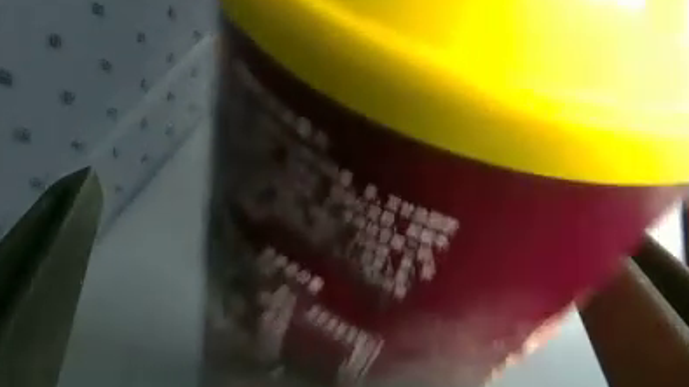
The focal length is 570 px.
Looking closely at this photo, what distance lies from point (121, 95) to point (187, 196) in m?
0.068

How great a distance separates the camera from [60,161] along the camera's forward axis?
0.726 ft

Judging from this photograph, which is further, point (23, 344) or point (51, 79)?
point (51, 79)

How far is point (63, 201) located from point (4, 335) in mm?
34

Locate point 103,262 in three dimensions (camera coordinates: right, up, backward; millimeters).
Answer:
(-114, -33, -259)

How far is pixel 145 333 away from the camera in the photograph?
0.238 metres

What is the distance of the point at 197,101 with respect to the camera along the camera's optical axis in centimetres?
33.2

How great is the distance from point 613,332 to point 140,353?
18.9cm

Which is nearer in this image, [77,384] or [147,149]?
[77,384]

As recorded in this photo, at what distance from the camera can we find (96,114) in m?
0.237

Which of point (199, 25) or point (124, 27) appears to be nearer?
point (124, 27)

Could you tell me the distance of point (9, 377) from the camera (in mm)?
75

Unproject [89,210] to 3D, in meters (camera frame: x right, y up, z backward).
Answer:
(-0.052, -0.003, -0.112)

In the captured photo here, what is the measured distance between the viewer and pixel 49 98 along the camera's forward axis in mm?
203

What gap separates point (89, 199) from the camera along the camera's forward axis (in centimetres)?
11.1

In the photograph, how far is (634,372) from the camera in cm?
9.7

